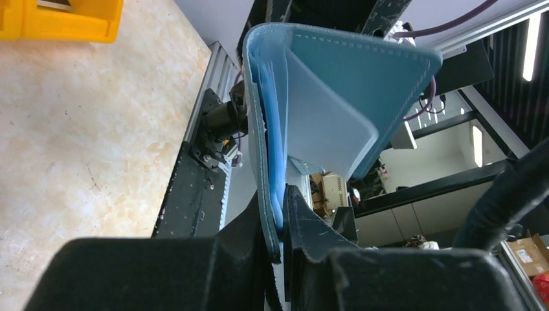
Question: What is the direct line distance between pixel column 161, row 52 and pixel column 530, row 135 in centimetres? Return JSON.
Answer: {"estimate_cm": 487.6}

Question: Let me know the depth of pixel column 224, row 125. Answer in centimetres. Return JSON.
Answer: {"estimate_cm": 52.3}

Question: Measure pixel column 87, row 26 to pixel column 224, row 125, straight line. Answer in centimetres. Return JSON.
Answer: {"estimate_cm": 25.3}

